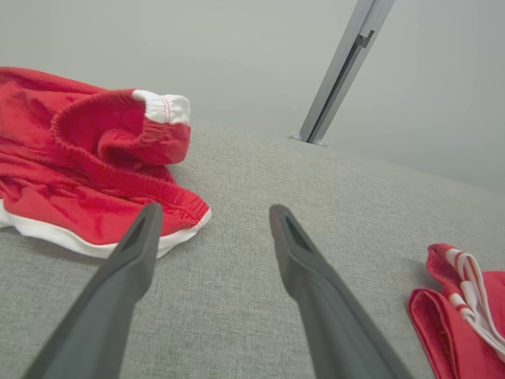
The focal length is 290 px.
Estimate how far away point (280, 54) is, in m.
0.628
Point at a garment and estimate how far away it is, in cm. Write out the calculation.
Location: (81, 142)
Endpoints: (78, 252), (106, 89)
Size in the image = sqrt((106 - 78)^2 + (252 - 89)^2) = 165 px
Actual size: about 10.1 cm
Depth = focal length * actual size / size in the image = 290 * 10.1 / 165 = 17.8 cm
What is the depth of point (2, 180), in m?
0.203
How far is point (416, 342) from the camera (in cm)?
19.2
